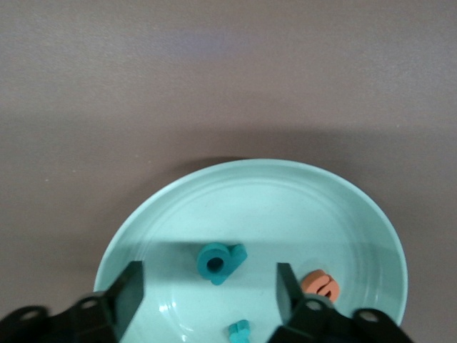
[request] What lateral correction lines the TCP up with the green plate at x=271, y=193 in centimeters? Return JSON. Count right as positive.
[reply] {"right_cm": 3.6}
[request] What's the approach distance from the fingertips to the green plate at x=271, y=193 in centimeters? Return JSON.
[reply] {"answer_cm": 1.3}
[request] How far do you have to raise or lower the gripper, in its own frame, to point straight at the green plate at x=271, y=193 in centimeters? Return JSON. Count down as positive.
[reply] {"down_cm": -4.6}
